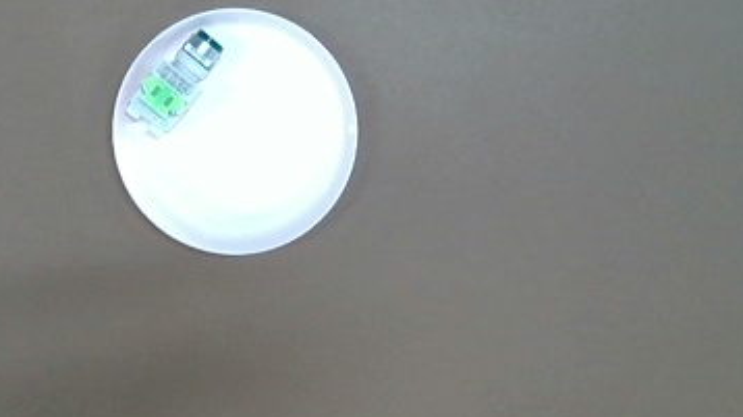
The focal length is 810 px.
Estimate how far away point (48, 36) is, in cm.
61.5
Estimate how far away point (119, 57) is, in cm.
61.6
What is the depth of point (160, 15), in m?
0.612
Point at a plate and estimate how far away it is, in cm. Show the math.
Location: (252, 167)
Endpoints: (234, 9), (234, 254)
Span in the image = 254 − 9 = 245 px
Physical span ≈ 18.5 cm
Distance from the camera = focal length × physical span / span in the image = 810 × 18.5 / 245 = 61.2 cm
